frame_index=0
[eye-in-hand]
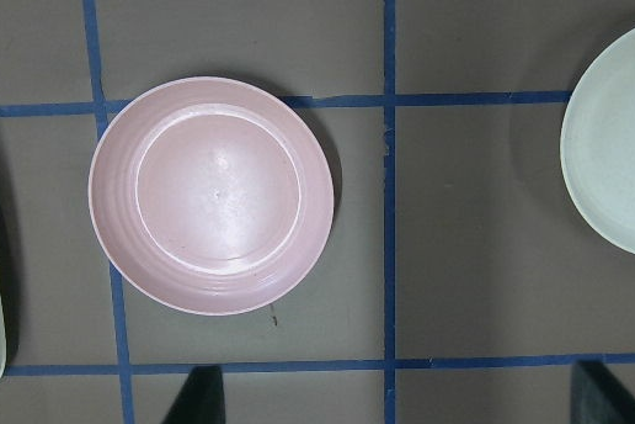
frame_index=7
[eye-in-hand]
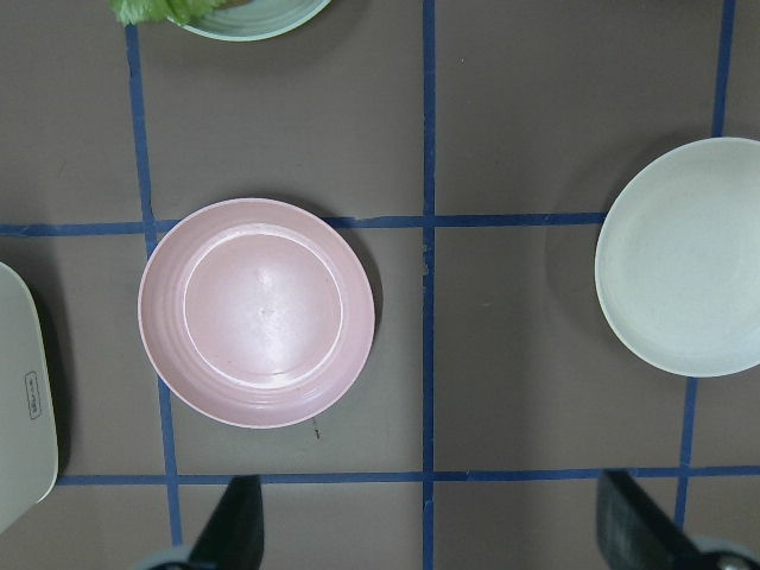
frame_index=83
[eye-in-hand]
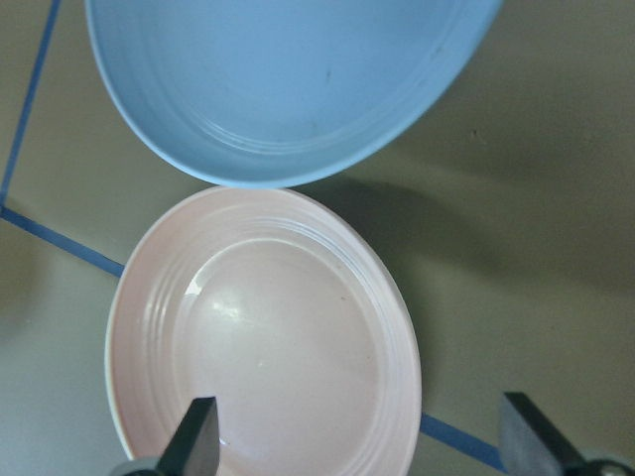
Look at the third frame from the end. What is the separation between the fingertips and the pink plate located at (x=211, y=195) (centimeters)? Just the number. 36.1
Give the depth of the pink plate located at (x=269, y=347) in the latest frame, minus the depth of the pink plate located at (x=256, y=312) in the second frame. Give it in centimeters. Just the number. -20.3
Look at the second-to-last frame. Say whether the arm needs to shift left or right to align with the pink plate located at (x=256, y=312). left
